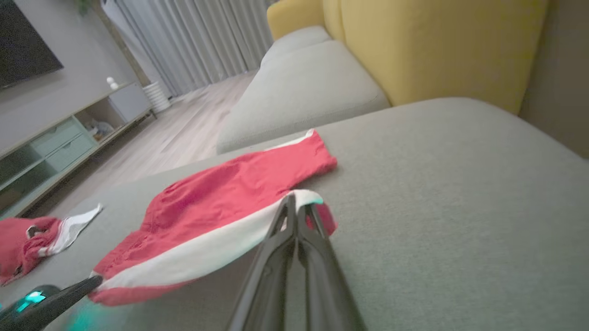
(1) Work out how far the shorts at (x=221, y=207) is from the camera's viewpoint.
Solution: 33.0cm
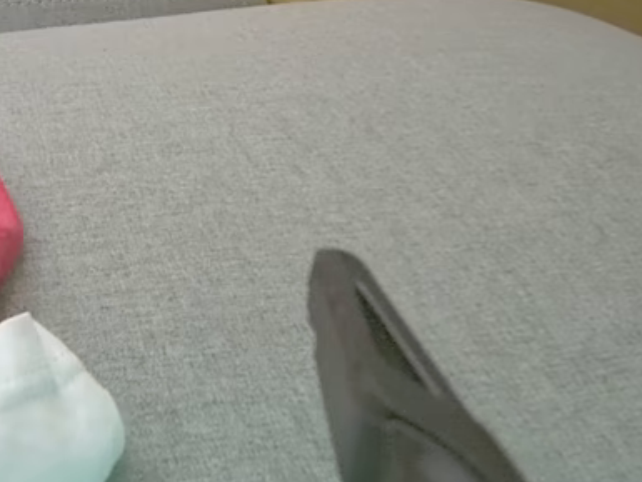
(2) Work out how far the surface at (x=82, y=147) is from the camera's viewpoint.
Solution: 29.2cm
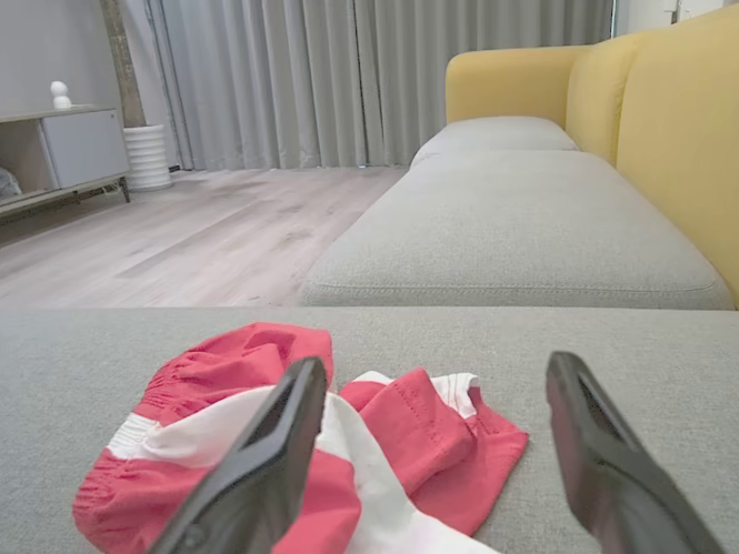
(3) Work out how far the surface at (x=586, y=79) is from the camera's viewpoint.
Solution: 210.4cm
